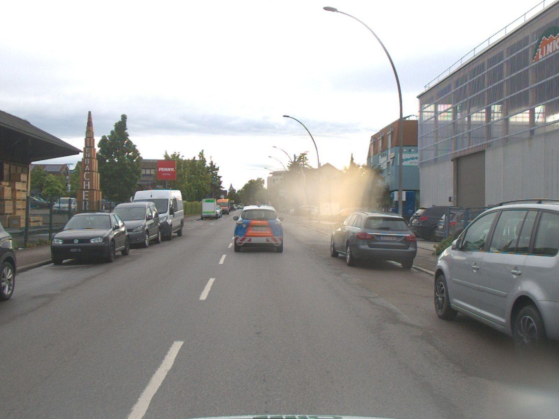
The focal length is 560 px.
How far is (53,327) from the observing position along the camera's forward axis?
24.1 feet

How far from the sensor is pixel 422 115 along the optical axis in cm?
5591

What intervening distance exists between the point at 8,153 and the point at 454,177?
34.1 meters

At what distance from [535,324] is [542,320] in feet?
0.54

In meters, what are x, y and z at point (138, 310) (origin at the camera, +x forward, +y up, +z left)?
(8.44, -1.45, 2.13)

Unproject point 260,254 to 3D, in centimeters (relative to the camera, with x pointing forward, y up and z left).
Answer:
(1813, -138, 63)

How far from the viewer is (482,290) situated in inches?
270

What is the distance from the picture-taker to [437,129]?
51.4 m

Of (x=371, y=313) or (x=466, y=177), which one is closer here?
(x=371, y=313)

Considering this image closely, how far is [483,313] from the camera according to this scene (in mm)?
6944

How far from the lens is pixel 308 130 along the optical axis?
180 ft

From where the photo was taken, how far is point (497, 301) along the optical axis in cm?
653

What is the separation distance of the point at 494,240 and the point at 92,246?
1205cm

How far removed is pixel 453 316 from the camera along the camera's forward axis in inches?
321

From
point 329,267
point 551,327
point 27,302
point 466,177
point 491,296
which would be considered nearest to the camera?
point 551,327

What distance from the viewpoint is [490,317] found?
671cm

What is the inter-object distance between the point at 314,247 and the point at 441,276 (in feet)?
44.5

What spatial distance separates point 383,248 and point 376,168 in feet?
176

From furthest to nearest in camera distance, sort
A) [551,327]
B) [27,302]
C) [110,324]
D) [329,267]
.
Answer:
[329,267] > [27,302] > [110,324] > [551,327]

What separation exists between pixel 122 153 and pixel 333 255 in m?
33.2

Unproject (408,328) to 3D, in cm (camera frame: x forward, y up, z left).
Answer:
(739, -147, -168)

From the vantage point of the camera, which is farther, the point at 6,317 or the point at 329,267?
the point at 329,267

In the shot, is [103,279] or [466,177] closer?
[103,279]
